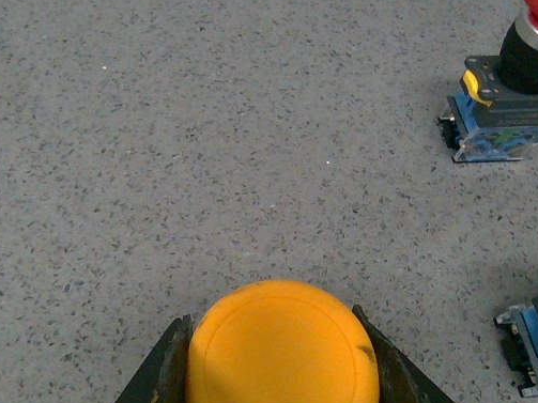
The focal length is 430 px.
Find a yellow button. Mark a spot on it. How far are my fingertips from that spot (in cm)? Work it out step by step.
Where the fingertips would meet: pixel (261, 326), depth ≈ 10.2 cm
Yellow button: pixel (282, 378), depth ≈ 8.0 cm
Ahead = object depth - fingertip depth = 8.0 - 10.2 = -2.2 cm
Right of the fingertips ≈ 0.2 cm
Down from the fingertips ≈ 0.5 cm
Total distance = sqrt(ahead^2 + right^2 + down^2) = sqrt((-2.2)^2 + 0.2^2 + 0.5^2) = 2.3 cm
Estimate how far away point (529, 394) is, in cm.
14.5
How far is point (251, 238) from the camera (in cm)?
18.3
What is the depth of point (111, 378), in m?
0.155
